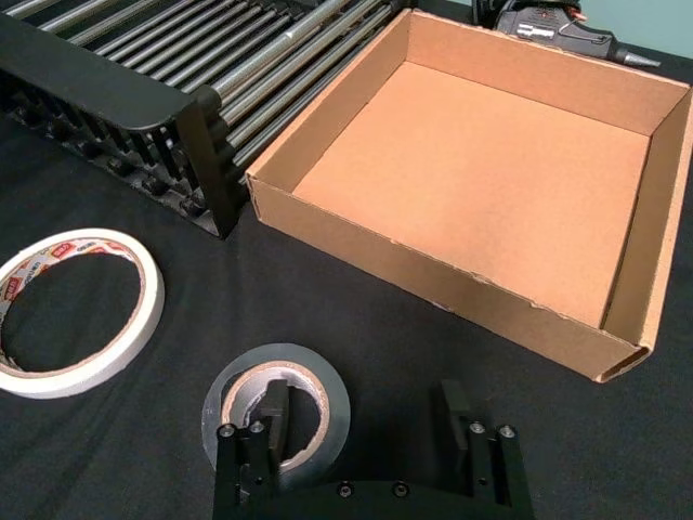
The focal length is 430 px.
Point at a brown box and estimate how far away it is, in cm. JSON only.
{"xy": [493, 174], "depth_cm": 27.4}
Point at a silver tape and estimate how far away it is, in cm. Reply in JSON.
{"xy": [334, 414], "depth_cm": 17.6}
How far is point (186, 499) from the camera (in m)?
0.173
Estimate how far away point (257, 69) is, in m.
0.216
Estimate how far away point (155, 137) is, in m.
0.218
